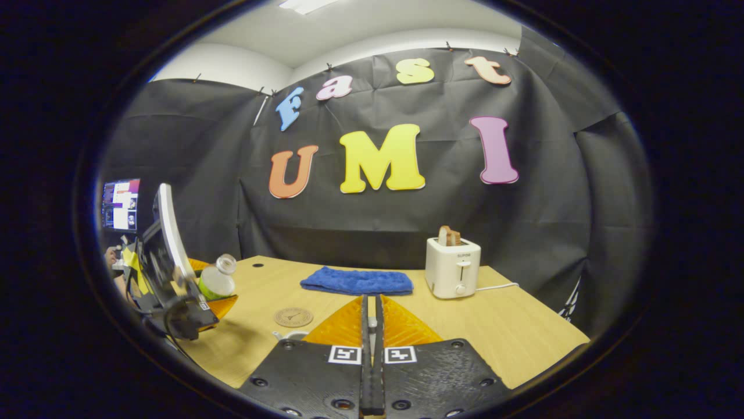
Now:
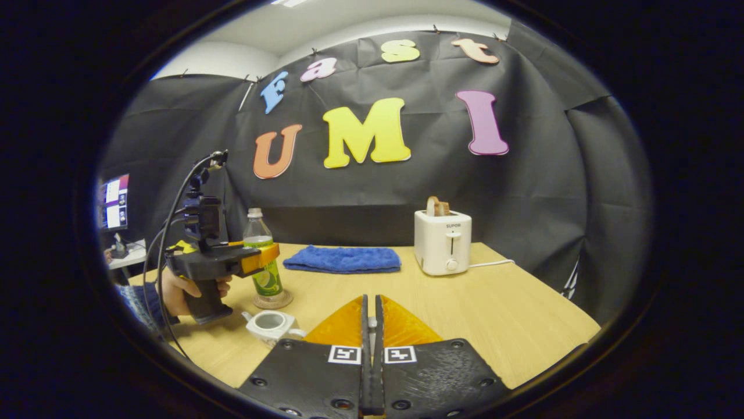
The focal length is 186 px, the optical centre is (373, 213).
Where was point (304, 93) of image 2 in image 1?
[320, 113]
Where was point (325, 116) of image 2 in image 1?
[342, 140]
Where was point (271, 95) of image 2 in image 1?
[287, 111]
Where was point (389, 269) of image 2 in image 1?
[402, 292]
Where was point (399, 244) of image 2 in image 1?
[410, 267]
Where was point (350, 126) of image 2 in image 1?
[366, 152]
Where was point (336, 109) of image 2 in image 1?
[353, 132]
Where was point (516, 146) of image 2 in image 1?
[525, 173]
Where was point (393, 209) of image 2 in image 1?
[407, 235]
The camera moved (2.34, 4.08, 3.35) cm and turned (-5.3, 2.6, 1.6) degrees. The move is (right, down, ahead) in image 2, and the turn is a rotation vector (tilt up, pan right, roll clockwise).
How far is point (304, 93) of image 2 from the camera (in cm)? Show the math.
Match in image 1: (320, 113)
Lens distortion: too large to triangulate
Depth by eye ≈ 74.6 cm
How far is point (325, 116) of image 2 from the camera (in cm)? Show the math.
Match in image 1: (342, 140)
Lens distortion: too large to triangulate
Depth by eye ≈ 71.0 cm
